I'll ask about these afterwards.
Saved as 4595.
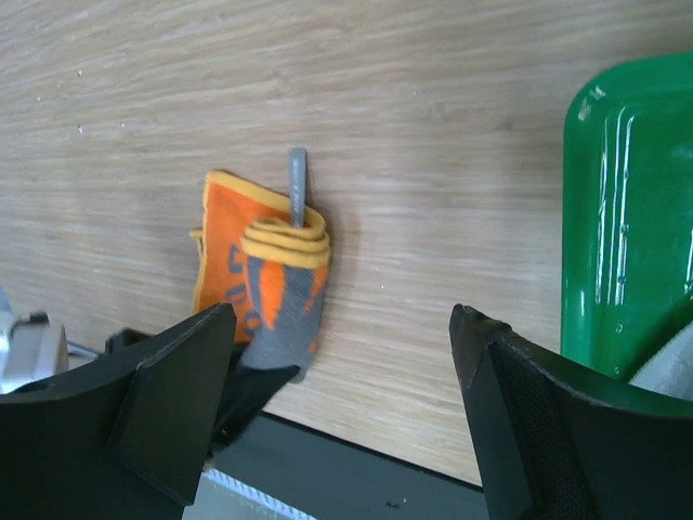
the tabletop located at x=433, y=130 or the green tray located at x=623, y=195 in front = the green tray
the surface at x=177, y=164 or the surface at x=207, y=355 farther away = the surface at x=177, y=164
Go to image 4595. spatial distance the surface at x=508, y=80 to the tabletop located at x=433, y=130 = 0.043 m
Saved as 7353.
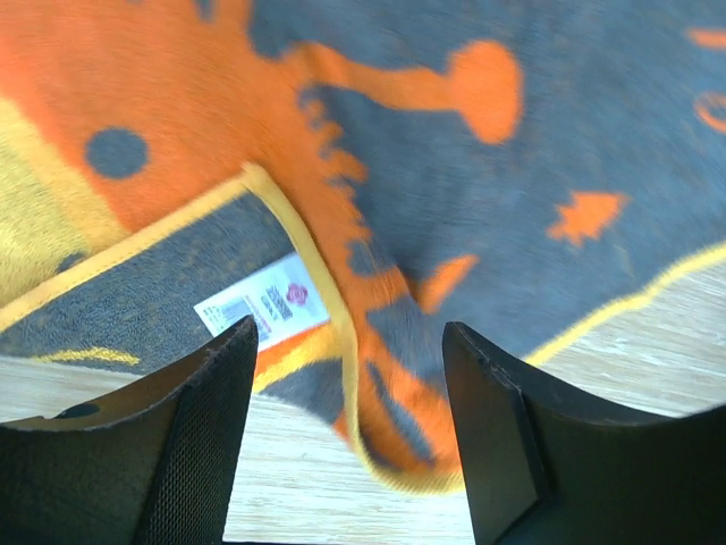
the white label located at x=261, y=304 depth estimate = 0.189 m
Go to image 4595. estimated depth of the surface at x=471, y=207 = 0.232 m
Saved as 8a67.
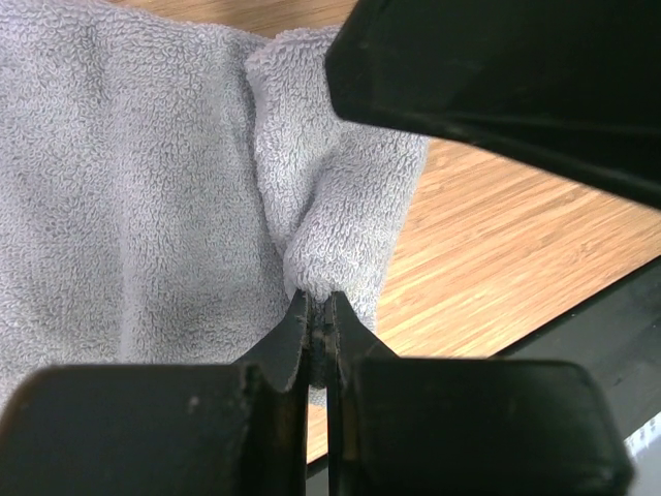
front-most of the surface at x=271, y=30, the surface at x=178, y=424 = the surface at x=178, y=424
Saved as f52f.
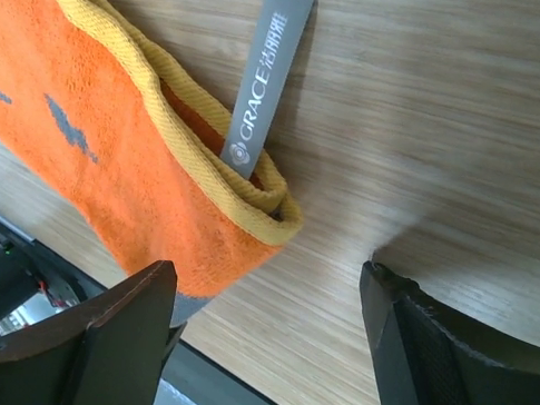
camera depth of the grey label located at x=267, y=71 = 0.119 m
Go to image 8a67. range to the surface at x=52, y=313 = 0.130 m
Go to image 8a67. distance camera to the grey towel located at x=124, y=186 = 0.128 m
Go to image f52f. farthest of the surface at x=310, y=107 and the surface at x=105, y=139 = the surface at x=105, y=139
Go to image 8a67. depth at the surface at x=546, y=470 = 0.029 m
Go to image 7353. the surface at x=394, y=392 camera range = 0.223 m
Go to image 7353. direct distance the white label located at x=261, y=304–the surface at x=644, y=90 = 0.191 m
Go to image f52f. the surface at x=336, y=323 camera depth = 0.181 m
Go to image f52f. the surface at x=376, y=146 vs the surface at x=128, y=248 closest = the surface at x=376, y=146
